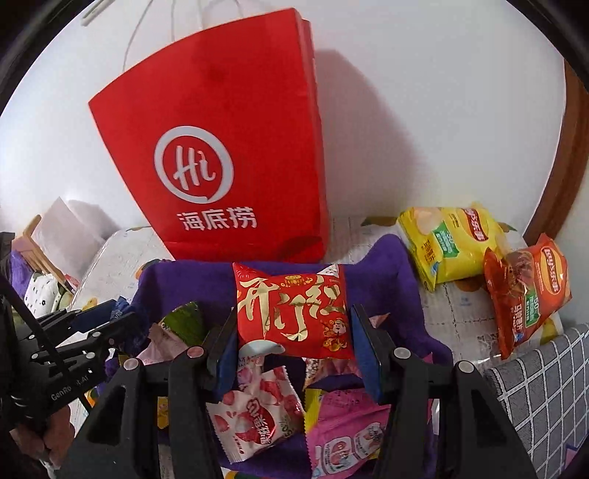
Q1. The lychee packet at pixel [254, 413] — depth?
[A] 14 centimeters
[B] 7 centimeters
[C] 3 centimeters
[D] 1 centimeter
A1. A

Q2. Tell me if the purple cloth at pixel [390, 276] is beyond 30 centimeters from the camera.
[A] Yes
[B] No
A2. B

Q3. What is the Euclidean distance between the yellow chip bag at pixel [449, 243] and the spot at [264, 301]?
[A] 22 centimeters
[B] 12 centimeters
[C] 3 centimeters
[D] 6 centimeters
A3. A

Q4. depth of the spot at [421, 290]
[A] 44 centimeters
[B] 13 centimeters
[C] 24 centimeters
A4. C

